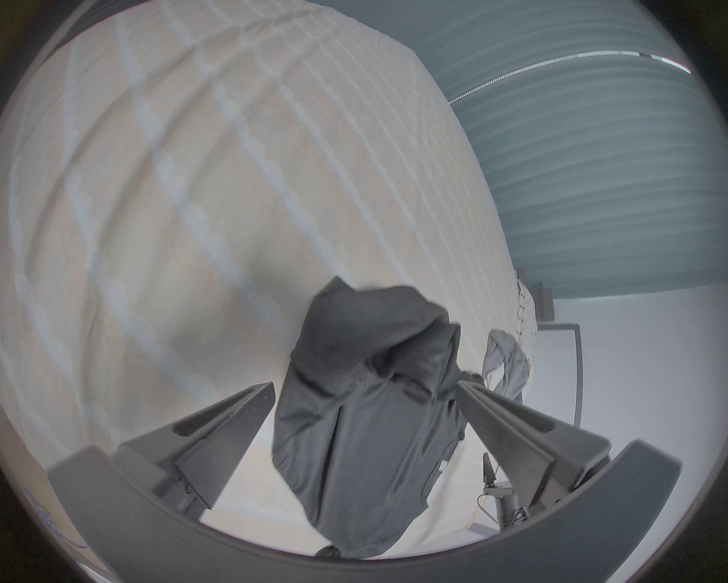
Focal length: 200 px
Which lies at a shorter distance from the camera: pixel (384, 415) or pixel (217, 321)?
pixel (217, 321)
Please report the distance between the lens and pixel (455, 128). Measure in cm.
around 60.3 centimetres
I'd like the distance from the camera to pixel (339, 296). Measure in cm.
around 16.2 centimetres
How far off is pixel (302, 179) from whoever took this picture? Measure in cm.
around 16.6 centimetres
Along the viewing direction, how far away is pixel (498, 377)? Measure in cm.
around 46.2 centimetres
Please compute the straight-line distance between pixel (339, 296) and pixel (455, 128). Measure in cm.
around 88.1 centimetres
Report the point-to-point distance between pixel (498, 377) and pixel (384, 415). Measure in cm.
around 45.3 centimetres
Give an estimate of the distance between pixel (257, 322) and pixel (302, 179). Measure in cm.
around 13.4 centimetres
